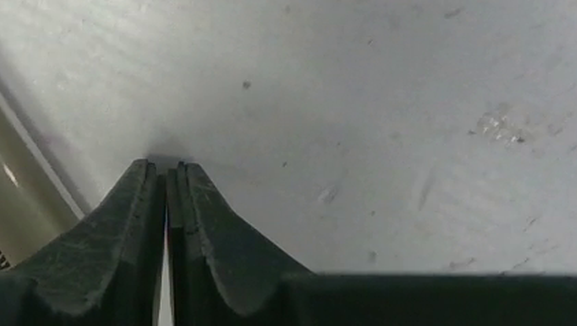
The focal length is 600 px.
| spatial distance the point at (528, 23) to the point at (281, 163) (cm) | 6.2 |
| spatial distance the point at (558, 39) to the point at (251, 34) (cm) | 6.5 |
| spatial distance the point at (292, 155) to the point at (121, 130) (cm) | 4.2 |
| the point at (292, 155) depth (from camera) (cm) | 14.8 |
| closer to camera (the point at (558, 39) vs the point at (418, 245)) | point at (558, 39) |
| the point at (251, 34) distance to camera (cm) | 13.4 |
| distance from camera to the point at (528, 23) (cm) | 13.6 |
